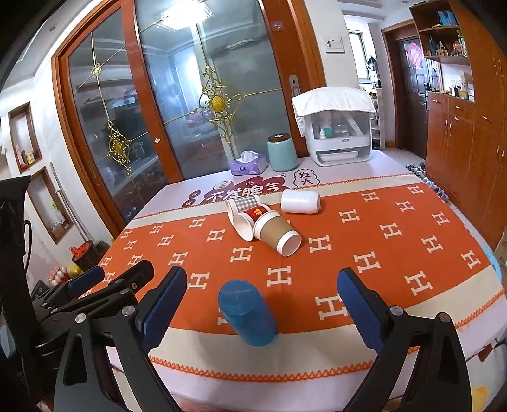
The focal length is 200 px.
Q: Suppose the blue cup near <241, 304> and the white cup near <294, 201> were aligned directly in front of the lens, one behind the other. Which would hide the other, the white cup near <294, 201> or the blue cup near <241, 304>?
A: the blue cup
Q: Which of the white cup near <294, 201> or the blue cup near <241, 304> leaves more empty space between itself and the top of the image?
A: the blue cup
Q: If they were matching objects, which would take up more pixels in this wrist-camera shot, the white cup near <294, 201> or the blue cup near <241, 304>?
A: the blue cup
